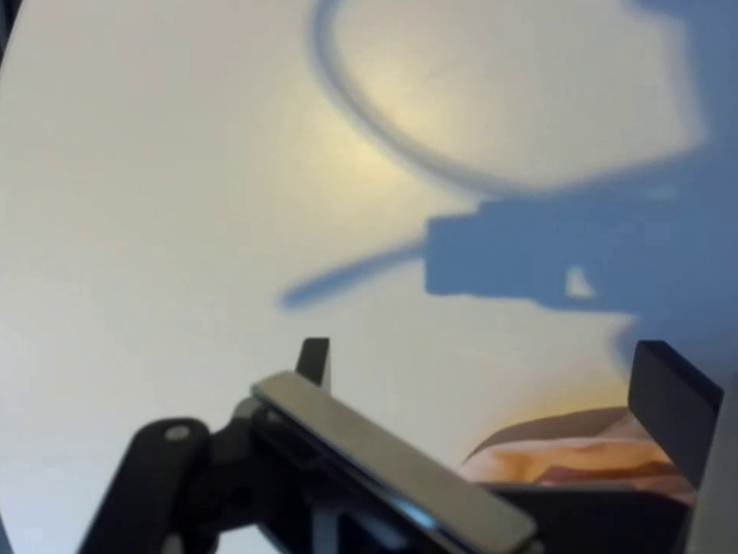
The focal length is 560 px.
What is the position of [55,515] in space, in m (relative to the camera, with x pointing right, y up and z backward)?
(-0.190, -0.144, -0.344)

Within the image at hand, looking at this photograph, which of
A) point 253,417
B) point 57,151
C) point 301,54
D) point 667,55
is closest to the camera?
point 253,417

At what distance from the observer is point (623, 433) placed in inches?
8.52

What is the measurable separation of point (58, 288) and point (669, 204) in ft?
0.885

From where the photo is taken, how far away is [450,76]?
0.195 metres

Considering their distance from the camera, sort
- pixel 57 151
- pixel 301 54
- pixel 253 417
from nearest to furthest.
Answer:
1. pixel 253 417
2. pixel 301 54
3. pixel 57 151

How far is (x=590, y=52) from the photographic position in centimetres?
18.1

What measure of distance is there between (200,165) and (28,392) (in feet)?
0.583

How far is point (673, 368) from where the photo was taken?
14.0 centimetres

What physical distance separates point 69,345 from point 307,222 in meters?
0.152

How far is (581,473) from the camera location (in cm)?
22.2

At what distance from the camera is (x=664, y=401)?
0.143 m

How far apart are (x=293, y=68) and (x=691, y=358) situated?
0.182 metres

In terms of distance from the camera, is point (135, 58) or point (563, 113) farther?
point (135, 58)

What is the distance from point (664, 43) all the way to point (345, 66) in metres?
0.104

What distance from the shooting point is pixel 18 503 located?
35.0 centimetres

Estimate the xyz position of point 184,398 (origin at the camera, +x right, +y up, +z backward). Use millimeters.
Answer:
(-92, -61, -282)

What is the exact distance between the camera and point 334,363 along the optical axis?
0.250 metres

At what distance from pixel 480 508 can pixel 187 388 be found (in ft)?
0.747

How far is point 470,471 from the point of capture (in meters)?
0.238

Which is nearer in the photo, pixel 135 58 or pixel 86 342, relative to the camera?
pixel 135 58

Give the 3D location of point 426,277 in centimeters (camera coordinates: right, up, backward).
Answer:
(2.3, 0.0, -22.4)
